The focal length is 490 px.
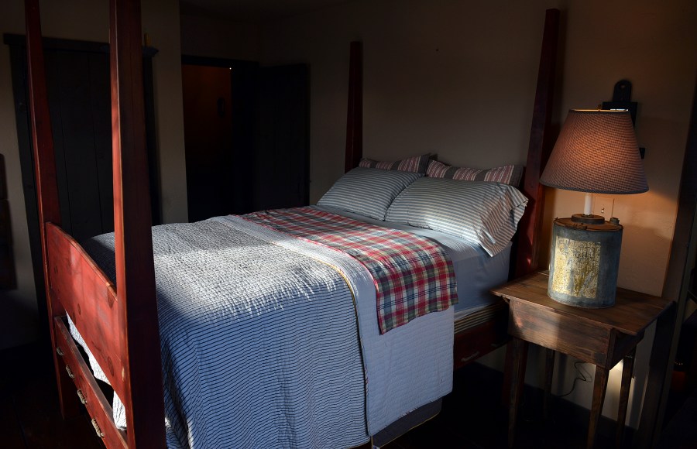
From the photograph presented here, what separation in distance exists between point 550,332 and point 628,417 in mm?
724

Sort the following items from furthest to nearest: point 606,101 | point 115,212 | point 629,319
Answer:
1. point 606,101
2. point 629,319
3. point 115,212

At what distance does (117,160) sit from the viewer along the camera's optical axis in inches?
45.3

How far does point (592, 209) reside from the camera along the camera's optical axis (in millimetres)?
2506

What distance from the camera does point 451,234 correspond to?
8.50 ft

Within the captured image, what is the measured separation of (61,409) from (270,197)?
8.77 feet

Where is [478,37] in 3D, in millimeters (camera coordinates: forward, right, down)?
(2916, 770, -1104)

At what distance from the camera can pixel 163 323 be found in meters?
1.54

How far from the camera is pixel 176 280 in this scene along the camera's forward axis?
6.04ft

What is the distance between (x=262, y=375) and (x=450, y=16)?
2.46 meters

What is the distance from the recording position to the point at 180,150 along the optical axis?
12.6 ft

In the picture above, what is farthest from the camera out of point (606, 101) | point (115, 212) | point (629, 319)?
point (606, 101)

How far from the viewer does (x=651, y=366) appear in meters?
2.35

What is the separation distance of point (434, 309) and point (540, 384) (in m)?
1.07

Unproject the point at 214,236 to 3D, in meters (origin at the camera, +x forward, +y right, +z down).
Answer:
(2.51, -0.68, 0.06)

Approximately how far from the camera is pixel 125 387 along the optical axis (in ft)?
4.48

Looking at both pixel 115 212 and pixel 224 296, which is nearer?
pixel 115 212

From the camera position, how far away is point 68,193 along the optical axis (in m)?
3.38

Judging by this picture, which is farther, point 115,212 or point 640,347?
point 640,347

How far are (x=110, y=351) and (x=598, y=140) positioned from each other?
2.02 metres

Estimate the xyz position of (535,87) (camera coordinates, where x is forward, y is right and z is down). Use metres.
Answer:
(2.69, 1.02, -0.75)

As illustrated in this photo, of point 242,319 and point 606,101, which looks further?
point 606,101

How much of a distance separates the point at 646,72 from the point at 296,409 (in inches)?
83.7
